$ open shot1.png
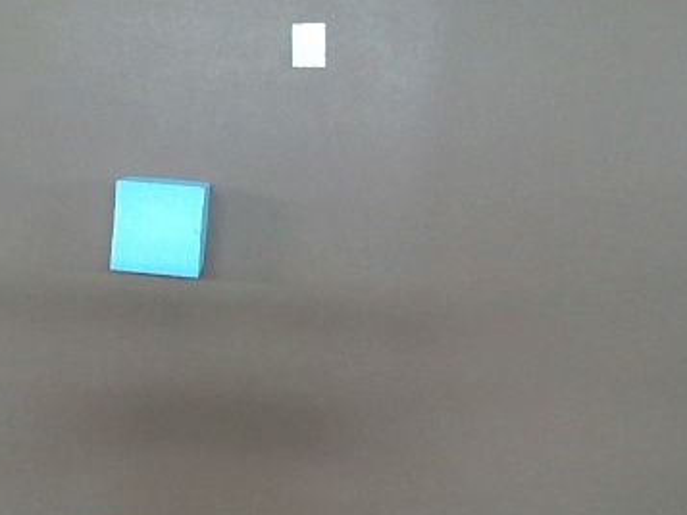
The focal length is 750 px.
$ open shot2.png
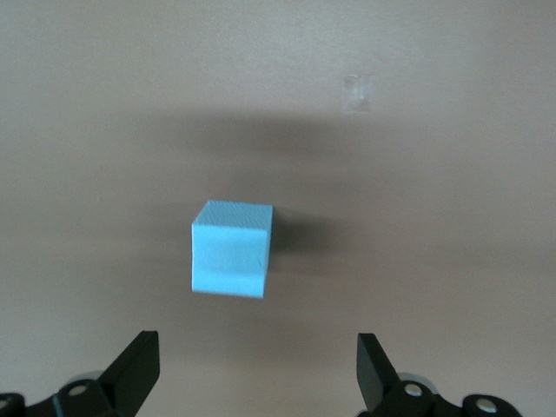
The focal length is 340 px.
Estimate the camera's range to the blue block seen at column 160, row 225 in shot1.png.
Looks like 0.495 m.
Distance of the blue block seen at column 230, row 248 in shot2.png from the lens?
Somewhere near 0.275 m.
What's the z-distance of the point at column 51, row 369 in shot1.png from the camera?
0.555 m.
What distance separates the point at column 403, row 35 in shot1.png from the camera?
0.551 m.
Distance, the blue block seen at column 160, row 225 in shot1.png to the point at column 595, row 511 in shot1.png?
It's about 0.417 m.
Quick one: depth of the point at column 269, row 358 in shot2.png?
Approximately 0.388 m.
